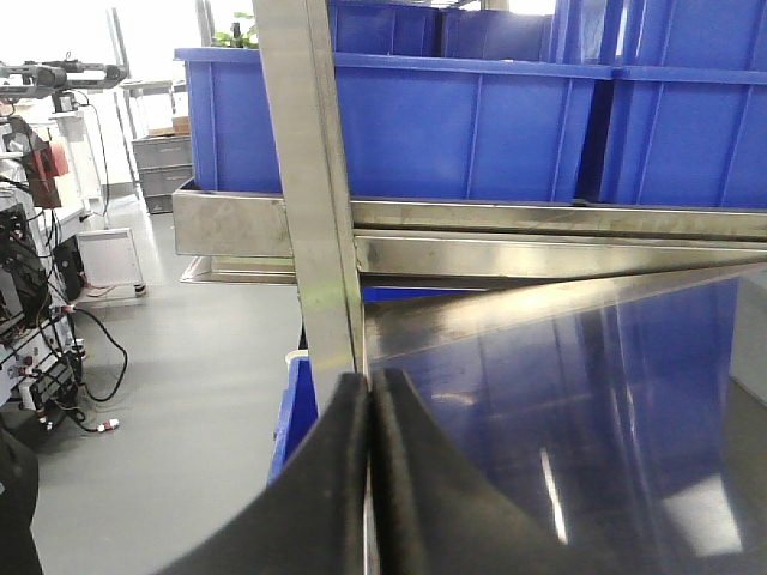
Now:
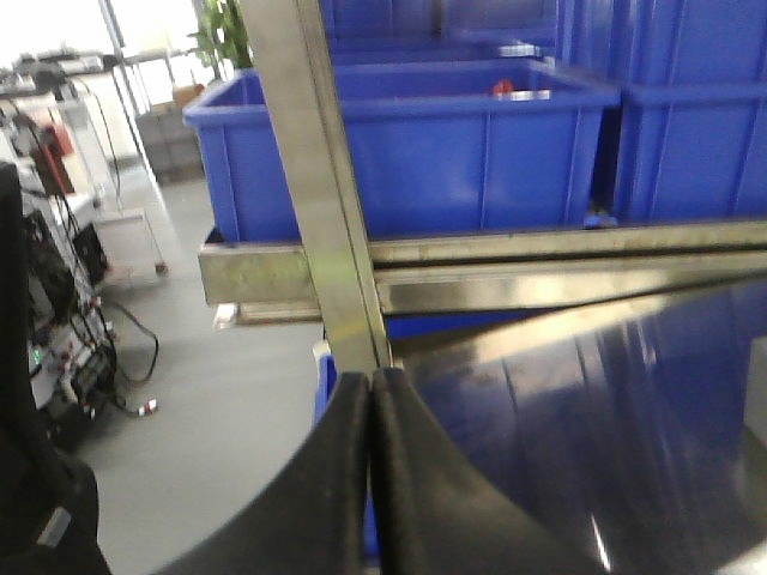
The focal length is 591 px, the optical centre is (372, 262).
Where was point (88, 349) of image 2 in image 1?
[53, 356]
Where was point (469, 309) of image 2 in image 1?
[449, 275]
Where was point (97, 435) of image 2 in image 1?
[50, 450]
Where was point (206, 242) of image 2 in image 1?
[182, 189]
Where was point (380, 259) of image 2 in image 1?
[361, 219]
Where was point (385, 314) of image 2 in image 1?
[361, 274]
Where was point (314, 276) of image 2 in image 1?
[291, 225]
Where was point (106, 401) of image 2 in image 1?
[64, 416]
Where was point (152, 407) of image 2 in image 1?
[113, 426]
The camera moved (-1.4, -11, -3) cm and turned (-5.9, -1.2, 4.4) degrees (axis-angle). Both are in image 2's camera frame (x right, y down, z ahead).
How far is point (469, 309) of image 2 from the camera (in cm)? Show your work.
Match in image 1: (449, 275)
Lens distortion: small
Corrected for the turn = (449, 275) rotated by (5.9, 1.2, -4.4) degrees = (460, 208)
Disparity in y = 208 - 309 = -101 px
Pixels from centre = 208 - 262 = -54 px
Depth = (focal length × move down - pixels from centre × move ahead) / disparity = (591 × (-11) - (-54) × (-3)) / (-101) = (-6501 - 162) / (-101) = -6663 / (-101) = 66.0 cm
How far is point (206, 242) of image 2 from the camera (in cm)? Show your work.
Match in image 1: (182, 189)
Lens distortion: small
Corrected for the turn = (182, 189) rotated by (5.9, 1.2, -4.4) degrees = (185, 142)
Disparity in y = 142 - 242 = -100 px
Pixels from centre = 142 - 262 = -120 px
Depth = (focal length × move down - pixels from centre × move ahead) / disparity = (591 × (-11) - (-120) × (-3)) / (-100) = (-6501 - 360) / (-100) = -6861 / (-100) = 68.6 cm
